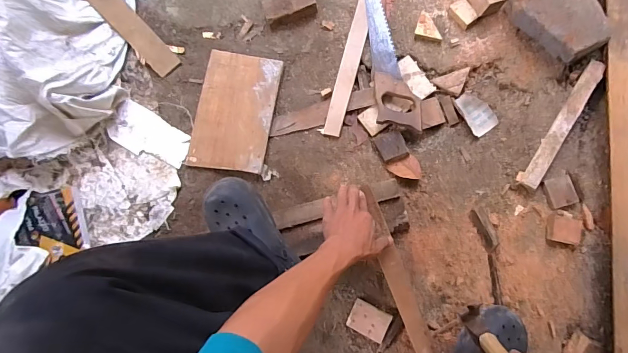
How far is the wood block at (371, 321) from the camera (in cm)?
75.8
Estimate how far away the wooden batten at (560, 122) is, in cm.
78.0
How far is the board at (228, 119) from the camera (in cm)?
84.6
